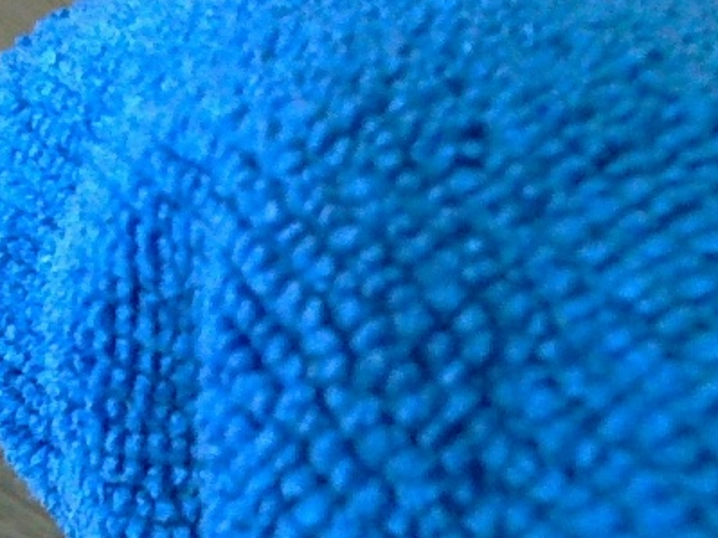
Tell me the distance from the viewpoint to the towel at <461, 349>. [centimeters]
5.9 centimeters

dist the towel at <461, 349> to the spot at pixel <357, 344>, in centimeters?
0.9 centimeters

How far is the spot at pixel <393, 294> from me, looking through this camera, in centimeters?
5.9 centimeters

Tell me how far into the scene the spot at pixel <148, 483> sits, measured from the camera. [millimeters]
66 millimeters

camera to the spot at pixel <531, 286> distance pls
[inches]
2.2 inches

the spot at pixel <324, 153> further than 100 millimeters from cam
no

